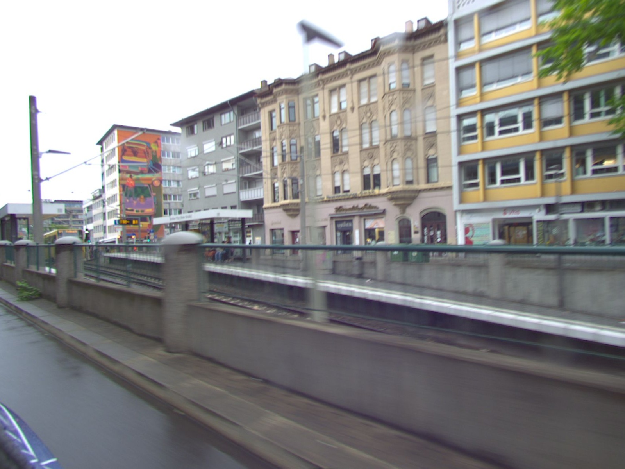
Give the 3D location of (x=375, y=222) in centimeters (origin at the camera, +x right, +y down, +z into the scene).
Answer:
(540, -104, 3327)

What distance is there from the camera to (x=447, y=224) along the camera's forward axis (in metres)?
28.6

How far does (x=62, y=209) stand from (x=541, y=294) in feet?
59.4

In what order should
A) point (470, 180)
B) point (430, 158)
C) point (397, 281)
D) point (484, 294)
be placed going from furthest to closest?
point (430, 158) > point (470, 180) > point (397, 281) > point (484, 294)

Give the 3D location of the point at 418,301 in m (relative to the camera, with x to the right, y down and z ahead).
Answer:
(3.25, 2.01, 11.85)

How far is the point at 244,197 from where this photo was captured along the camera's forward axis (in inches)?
1742

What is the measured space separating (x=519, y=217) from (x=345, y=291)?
18171 mm

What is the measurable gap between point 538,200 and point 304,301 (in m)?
17.1

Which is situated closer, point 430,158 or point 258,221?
point 430,158

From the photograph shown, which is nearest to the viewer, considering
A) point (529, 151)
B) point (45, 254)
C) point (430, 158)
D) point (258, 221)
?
point (45, 254)

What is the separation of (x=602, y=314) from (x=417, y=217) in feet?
65.8

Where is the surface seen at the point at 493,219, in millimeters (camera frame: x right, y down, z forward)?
(12477, -1024, 26466)

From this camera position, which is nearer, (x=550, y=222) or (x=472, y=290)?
(x=472, y=290)

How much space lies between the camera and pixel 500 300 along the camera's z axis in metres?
12.3

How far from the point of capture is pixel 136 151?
74298mm

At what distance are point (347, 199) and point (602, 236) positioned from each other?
61.7ft

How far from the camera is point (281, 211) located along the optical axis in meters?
40.2

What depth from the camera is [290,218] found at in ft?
129

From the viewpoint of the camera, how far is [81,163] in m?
12.9

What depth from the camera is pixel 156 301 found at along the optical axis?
56.8 feet

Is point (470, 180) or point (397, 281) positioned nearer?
point (397, 281)

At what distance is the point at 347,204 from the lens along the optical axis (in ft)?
113

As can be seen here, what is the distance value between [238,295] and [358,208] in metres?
17.8
